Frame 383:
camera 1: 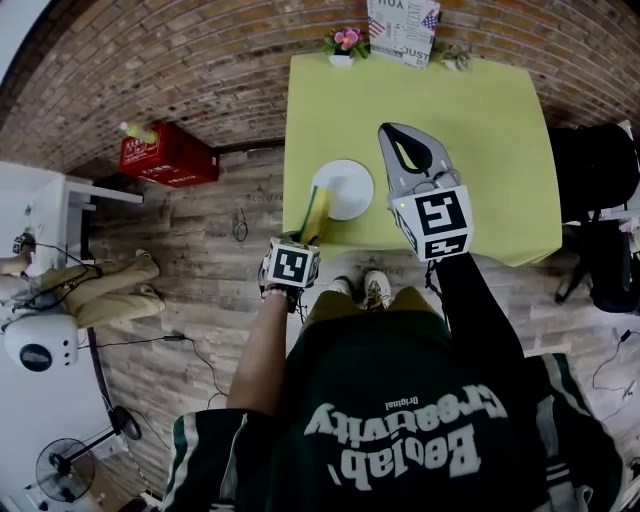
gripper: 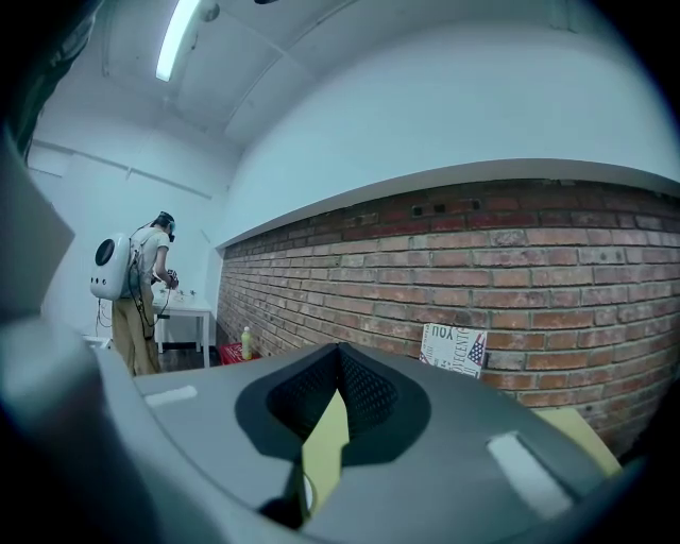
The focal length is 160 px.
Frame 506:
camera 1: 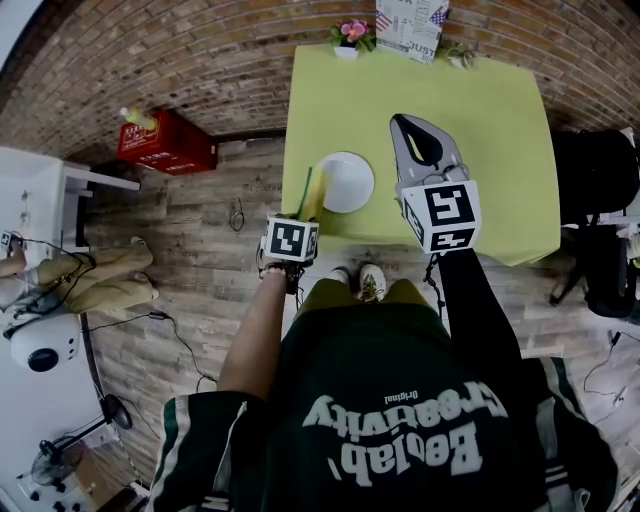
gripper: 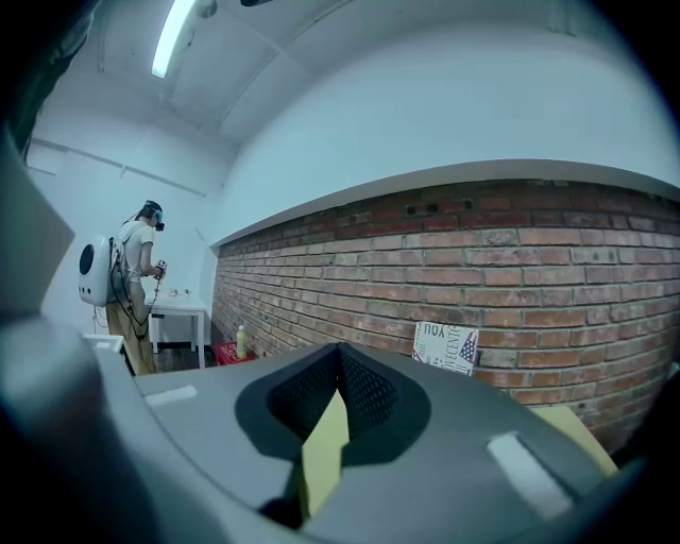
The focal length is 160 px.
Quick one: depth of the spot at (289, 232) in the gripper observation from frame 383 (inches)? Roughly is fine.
Its depth is about 38 inches.
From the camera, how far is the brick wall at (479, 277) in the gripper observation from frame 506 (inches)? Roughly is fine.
Roughly 15 inches from the viewpoint.
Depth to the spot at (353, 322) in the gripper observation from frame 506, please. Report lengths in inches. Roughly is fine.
That's 23 inches.
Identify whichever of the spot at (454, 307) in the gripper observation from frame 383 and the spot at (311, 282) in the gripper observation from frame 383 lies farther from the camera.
The spot at (311, 282) in the gripper observation from frame 383 is farther.
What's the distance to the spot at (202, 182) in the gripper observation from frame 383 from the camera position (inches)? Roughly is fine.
I'd say 66 inches.
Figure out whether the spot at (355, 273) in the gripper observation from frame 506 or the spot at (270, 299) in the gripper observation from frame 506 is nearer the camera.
The spot at (355, 273) in the gripper observation from frame 506 is nearer the lens.
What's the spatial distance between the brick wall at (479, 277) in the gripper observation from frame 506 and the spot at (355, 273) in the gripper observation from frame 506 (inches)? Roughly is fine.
About 16 inches, straight-line.
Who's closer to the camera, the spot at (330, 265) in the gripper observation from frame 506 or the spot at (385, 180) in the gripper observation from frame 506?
The spot at (385, 180) in the gripper observation from frame 506 is closer.
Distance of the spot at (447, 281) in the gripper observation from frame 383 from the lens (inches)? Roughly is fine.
17 inches.
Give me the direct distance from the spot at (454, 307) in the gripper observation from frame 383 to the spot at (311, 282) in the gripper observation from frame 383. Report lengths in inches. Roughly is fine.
Around 23 inches.
